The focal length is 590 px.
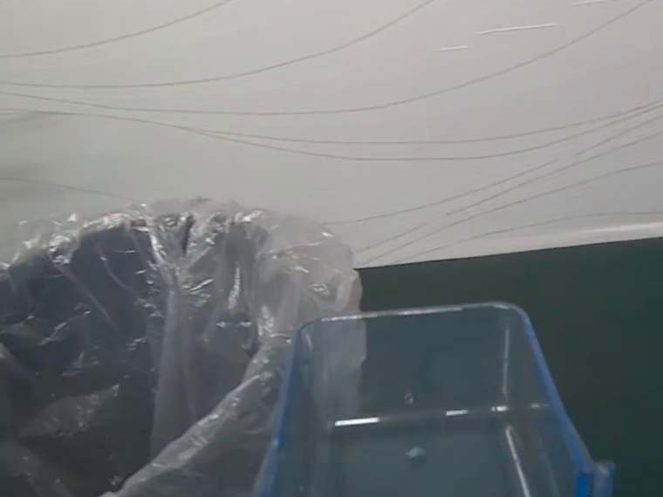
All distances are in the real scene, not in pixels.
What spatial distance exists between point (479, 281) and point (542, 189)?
136 millimetres

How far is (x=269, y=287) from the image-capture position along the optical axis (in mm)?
294

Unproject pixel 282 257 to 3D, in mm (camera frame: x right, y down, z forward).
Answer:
(-21, 3, 297)

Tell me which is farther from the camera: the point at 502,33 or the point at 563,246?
the point at 563,246

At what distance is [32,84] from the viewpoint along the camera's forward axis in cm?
76.7

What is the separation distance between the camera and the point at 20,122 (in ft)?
2.622

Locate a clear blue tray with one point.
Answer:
(421,487)

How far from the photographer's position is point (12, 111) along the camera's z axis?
31.22 inches

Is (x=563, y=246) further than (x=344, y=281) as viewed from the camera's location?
Yes

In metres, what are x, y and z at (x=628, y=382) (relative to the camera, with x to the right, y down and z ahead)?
(0.287, 0.119, 0.533)

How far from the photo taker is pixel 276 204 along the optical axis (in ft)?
2.618

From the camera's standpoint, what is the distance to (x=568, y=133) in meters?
0.675

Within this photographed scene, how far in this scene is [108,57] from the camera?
732 millimetres

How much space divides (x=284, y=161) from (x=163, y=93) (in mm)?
162

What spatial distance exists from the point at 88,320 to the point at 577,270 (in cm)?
53.4

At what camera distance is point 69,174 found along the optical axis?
0.827 metres

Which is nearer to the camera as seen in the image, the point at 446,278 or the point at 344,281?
the point at 344,281

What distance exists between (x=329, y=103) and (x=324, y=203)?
0.130 m
